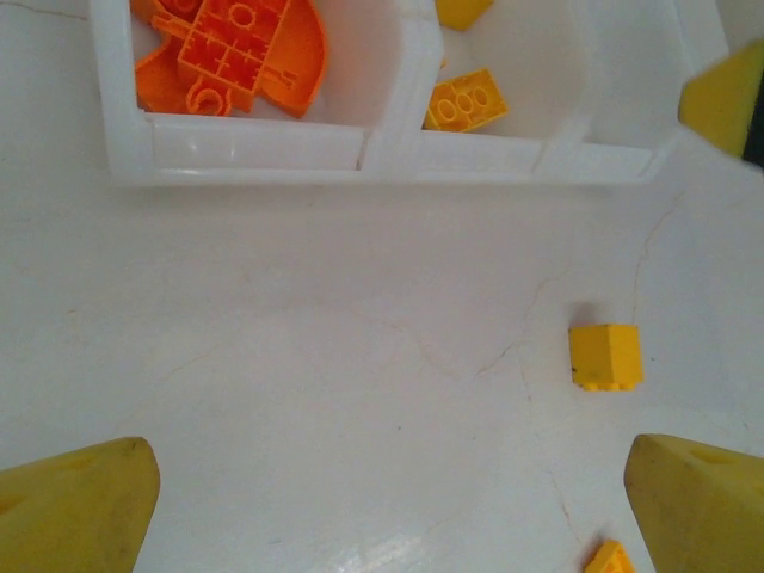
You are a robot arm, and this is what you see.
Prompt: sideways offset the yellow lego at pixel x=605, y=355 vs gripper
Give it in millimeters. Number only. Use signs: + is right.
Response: 142

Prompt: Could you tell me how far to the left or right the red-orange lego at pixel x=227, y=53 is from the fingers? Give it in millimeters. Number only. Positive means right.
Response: -66

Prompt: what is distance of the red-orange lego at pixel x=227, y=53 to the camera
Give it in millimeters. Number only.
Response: 191

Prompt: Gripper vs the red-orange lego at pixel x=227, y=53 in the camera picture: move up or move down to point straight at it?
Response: up

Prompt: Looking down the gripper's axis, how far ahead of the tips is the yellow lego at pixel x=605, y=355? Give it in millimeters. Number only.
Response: 185

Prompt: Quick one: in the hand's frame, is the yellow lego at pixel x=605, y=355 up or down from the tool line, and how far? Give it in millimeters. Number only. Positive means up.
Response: -99

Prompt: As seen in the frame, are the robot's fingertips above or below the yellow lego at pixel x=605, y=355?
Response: below

